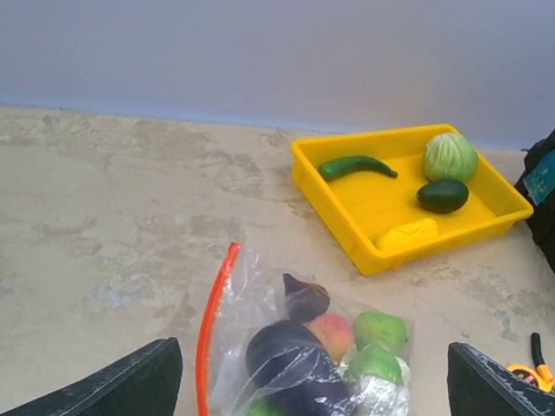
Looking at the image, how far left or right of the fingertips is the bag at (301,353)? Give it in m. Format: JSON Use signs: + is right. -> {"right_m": -0.026}
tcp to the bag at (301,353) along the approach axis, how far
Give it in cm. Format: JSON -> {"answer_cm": 17.2}
